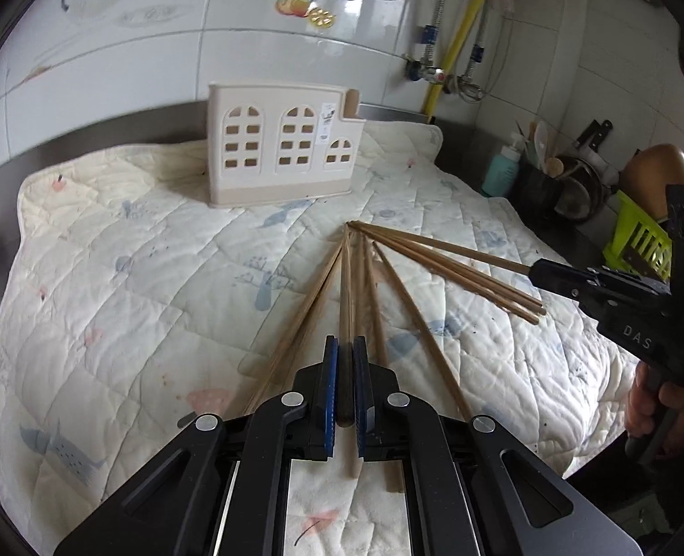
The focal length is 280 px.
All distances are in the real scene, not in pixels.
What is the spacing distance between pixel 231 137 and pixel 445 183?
15.86 inches

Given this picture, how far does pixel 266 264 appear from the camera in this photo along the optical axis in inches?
9.33

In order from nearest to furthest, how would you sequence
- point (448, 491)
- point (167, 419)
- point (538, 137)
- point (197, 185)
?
point (448, 491)
point (167, 419)
point (197, 185)
point (538, 137)

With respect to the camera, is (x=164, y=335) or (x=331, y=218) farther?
(x=331, y=218)

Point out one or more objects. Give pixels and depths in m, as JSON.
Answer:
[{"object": "cream utensil holder", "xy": [283, 152], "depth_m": 0.283}]

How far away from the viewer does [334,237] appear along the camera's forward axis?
0.286 metres

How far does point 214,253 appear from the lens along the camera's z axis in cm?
23.5

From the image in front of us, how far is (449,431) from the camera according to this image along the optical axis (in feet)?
0.211

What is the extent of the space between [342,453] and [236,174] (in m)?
0.281

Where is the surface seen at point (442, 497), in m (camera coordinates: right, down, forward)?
(0.019, 0.043, 0.039)

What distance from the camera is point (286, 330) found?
0.190 meters

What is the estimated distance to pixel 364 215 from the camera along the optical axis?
33.4cm

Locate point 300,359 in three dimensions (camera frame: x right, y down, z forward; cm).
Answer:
(-2.7, 5.3, 17.4)

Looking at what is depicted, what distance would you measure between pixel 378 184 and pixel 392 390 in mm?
383

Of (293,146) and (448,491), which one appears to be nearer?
(448,491)

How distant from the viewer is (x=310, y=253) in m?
0.259

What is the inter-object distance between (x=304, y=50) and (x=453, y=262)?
1.226 feet

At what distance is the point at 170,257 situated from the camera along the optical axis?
8.63 inches
